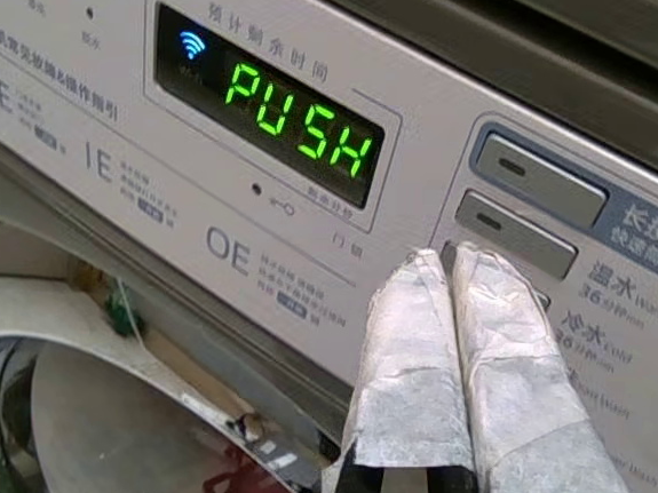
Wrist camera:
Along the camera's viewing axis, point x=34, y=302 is 14.8 inches out.
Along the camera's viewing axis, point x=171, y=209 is 9.5 inches out.
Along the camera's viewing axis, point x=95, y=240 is 11.1 inches out.
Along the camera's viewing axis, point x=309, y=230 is 8.1 inches out.
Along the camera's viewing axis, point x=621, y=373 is 6.7 inches out.
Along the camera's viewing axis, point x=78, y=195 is 10.6 inches out.
